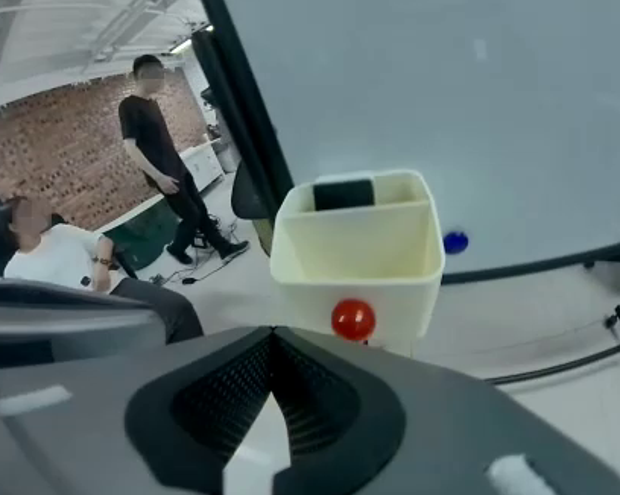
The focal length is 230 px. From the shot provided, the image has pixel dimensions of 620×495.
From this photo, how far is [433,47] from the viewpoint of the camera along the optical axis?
0.117m

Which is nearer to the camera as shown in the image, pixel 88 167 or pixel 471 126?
pixel 471 126

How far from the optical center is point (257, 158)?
0.190m

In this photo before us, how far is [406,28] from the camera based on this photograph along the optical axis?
111mm

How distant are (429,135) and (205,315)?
5.176 feet

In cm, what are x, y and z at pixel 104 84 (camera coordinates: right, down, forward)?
(-275.4, -218.2, 187.0)

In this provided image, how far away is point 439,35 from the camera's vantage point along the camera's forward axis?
0.361 ft

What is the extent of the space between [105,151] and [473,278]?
3563 mm

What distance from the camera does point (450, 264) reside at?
0.249m

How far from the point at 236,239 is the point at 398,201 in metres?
1.984

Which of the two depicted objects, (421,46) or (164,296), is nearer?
(421,46)

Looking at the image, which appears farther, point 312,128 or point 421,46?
point 312,128

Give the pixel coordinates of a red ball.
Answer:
(353,321)

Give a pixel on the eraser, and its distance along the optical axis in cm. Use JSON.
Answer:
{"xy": [342, 193], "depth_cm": 19.5}

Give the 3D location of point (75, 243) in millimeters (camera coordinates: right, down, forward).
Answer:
(-1123, 20, 774)

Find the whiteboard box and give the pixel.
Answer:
[359,263]

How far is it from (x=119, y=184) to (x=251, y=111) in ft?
10.825

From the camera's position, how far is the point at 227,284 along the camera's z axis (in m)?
1.593

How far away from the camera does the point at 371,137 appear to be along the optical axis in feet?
0.562

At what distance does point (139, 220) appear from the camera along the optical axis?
1.955 m
